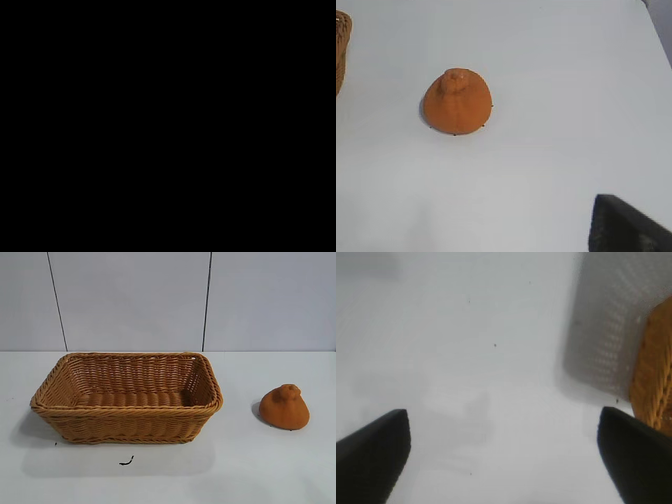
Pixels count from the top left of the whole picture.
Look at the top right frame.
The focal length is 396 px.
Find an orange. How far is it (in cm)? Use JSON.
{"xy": [457, 101], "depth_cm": 46.3}
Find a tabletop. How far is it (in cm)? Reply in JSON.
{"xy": [553, 78], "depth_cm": 53.4}
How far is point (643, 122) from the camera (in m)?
0.47
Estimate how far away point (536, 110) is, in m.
0.49
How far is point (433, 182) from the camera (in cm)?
42.0
